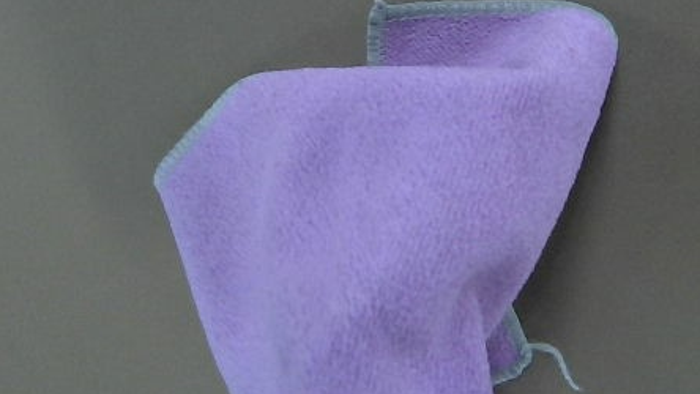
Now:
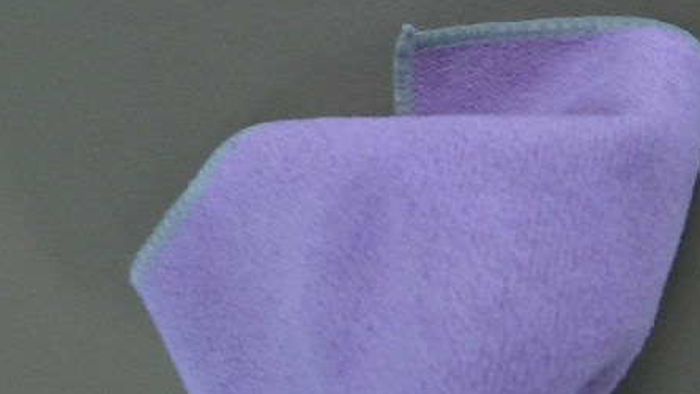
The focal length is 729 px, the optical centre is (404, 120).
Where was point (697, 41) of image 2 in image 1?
[608, 21]
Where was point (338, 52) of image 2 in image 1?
[328, 19]
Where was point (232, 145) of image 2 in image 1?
[237, 85]
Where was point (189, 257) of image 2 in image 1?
[199, 170]
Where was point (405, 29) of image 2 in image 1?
[377, 2]
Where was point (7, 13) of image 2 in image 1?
out of view
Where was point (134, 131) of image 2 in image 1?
[163, 75]
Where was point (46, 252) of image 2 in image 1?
[87, 170]
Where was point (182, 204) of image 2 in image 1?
[195, 129]
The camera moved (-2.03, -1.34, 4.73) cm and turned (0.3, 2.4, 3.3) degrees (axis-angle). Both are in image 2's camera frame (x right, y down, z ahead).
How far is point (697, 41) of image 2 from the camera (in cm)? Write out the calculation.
Match in image 1: (608, 21)
Lens distortion: small
Corrected for the turn = (608, 21) rotated by (-0.3, -2.4, -3.3) degrees = (569, 15)
Shift in x = 569 − 697 = -128 px
Pixels from centre = 569 − 404 = 165 px
Depth = (focal length × move right − pixels from centre × move ahead) ÷ shift = (729 × (-2.03) − 165 × 4.73) ÷ (-128) = (-1479.87 − 780.45) ÷ (-128) = -2260.32 ÷ (-128) = 17.7 cm
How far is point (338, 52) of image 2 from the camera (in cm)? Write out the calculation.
Match in image 1: (328, 19)
Lens distortion: small
Corrected for the turn = (328, 19) rotated by (-0.3, -2.4, -3.3) degrees = (291, 28)
Shift in x = 291 − 338 = -47 px
Pixels from centre = 291 − 404 = -113 px
Depth = (focal length × move right − pixels from centre × move ahead) ÷ shift = (729 × (-2.03) − (-113) × 4.73) ÷ (-47) = (-1479.87 − (-534.49)) ÷ (-47) = -945.38 ÷ (-47) = 20.1 cm
